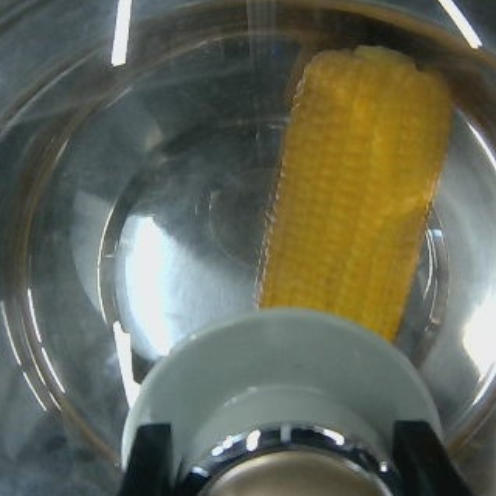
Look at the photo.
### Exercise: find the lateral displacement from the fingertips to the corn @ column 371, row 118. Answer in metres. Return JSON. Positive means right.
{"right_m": 0.029}

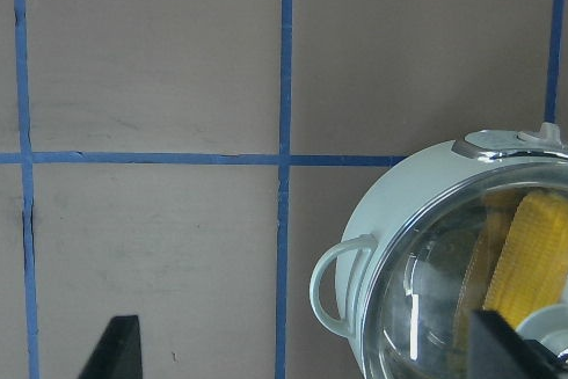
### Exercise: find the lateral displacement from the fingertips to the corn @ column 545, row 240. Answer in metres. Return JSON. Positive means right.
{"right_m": 0.204}

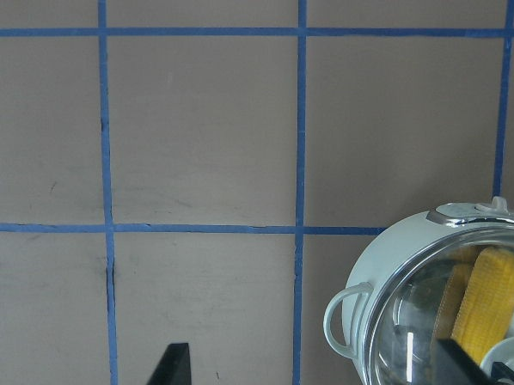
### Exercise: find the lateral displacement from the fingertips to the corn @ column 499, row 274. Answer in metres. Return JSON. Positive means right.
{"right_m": 0.213}

